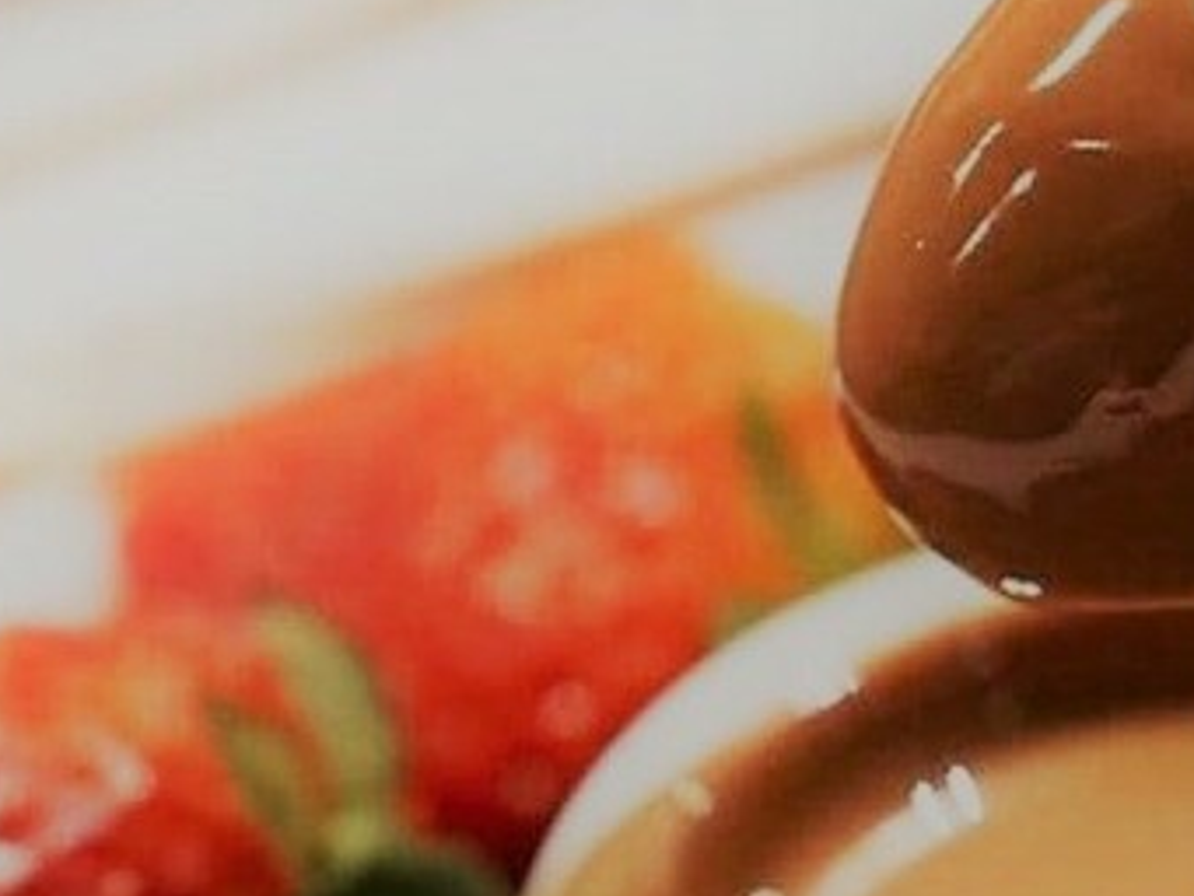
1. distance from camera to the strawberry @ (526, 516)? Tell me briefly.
0.247m.
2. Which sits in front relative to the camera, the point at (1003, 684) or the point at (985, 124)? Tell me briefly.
Closer: the point at (985, 124)
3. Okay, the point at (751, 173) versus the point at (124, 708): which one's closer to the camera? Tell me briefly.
Should be the point at (124, 708).
